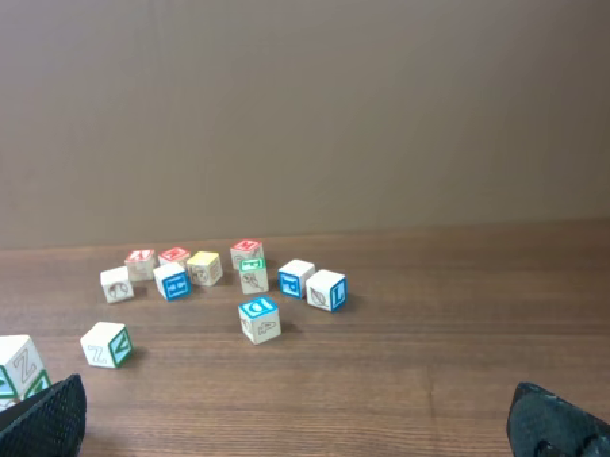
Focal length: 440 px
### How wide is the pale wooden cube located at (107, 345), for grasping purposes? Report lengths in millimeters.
40 millimeters

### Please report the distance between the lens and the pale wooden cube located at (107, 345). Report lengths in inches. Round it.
16 inches

